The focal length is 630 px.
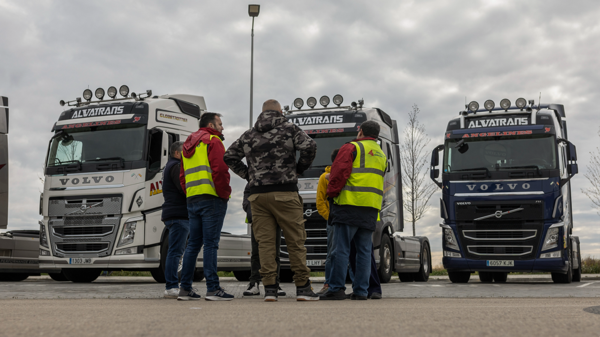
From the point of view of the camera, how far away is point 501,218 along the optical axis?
1198cm

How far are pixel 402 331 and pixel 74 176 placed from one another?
29.8 feet

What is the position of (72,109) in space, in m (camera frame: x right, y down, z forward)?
(-4.37, -1.13, 12.12)

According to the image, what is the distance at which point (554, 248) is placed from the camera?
1176cm

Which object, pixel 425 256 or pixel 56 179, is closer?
pixel 56 179

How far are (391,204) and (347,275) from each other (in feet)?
5.16

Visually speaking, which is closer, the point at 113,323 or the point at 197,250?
the point at 113,323

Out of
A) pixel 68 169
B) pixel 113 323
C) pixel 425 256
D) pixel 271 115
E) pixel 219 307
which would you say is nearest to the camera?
pixel 113 323

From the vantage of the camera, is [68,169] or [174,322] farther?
[68,169]

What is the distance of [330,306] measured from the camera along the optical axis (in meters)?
5.45

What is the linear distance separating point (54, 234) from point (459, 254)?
764 cm

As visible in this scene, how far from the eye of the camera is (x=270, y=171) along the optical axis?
6.26 m

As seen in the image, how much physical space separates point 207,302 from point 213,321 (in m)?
2.05

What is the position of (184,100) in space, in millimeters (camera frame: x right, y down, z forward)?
(-2342, -1390, 12852)

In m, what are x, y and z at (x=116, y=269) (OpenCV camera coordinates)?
(-3.32, 1.84, 11.48)

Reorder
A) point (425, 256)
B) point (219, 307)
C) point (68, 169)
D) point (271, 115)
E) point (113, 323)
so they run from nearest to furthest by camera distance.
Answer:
point (113, 323) < point (219, 307) < point (271, 115) < point (68, 169) < point (425, 256)

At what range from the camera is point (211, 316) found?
4383mm

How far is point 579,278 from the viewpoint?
1486 cm

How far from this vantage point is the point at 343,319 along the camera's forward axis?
4152 millimetres

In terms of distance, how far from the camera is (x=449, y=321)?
405cm

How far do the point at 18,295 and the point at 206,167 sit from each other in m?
3.12

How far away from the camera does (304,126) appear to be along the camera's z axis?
11.7 meters

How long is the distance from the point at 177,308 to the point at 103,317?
900 mm
